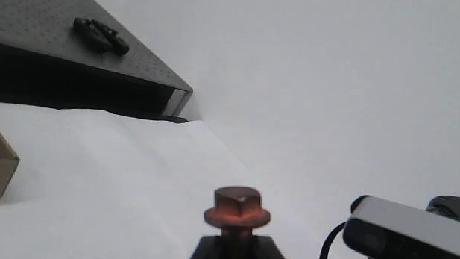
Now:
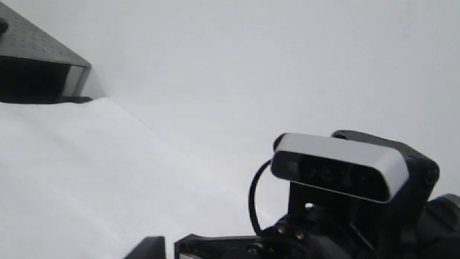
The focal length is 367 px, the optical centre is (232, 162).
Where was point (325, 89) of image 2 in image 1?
[429, 135]
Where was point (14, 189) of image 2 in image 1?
[107, 190]
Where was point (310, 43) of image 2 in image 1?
[417, 85]
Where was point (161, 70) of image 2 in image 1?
[255, 100]
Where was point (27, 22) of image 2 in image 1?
[145, 48]
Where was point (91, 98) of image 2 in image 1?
[187, 120]
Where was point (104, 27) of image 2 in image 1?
[209, 56]
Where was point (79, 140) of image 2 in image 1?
[170, 156]
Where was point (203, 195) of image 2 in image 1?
[279, 228]
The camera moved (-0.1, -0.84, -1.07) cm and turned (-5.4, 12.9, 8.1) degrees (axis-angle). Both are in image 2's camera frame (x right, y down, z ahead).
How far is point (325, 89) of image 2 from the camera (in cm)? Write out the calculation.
Match in image 1: (429, 135)
Lens distortion: small
With the camera's turn undone = (429, 135) rotated by (5.4, -12.9, -8.1) degrees = (327, 84)
Disparity in y = 84 - 89 = -5 px, too small to triangulate
Estimated depth ~ 69.8 cm
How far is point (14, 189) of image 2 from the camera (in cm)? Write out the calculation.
Match in image 1: (107, 190)
Lens distortion: small
With the camera's turn undone = (107, 190) rotated by (5.4, -12.9, -8.1) degrees = (10, 182)
Disparity in y = 182 - 189 = -7 px, too small to triangulate
Estimated depth ~ 43.0 cm
